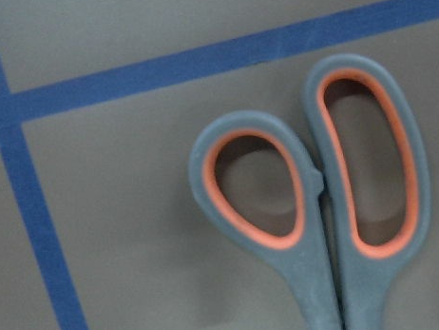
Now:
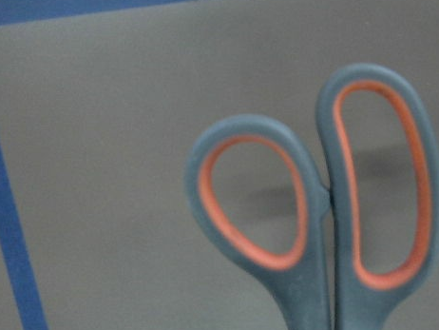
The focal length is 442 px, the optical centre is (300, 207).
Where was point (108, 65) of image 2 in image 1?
[168, 144]
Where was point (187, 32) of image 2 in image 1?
[249, 99]
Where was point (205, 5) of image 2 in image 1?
[266, 67]
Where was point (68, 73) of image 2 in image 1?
[127, 157]
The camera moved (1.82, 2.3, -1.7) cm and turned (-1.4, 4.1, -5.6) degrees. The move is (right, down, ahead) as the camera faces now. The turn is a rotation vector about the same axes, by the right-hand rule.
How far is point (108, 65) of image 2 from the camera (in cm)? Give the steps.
Same point in image 1: (168, 144)
Lens distortion: small
With the camera's turn undone = (168, 144) rotated by (1.4, -4.1, 5.6) degrees = (140, 117)
Parallax in y = 117 − 65 = 52 px
Pixels from centre = 117 − 207 = -90 px
Depth = (focal length × move down − pixels from centre × move ahead) ÷ parallax = (442 × 2.3 − (-90) × (-1.7)) ÷ 52 = (1016.6 − 153) ÷ 52 = 863.6 ÷ 52 = 16.6 cm
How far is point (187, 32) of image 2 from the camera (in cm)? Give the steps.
Same point in image 1: (249, 99)
Lens distortion: small
With the camera's turn undone = (249, 99) rotated by (1.4, -4.1, 5.6) degrees = (228, 80)
Parallax in y = 80 − 32 = 48 px
Pixels from centre = 80 − 207 = -127 px
Depth = (focal length × move down − pixels from centre × move ahead) ÷ parallax = (442 × 2.3 − (-127) × (-1.7)) ÷ 48 = (1016.6 − 215.9) ÷ 48 = 800.7 ÷ 48 = 16.7 cm
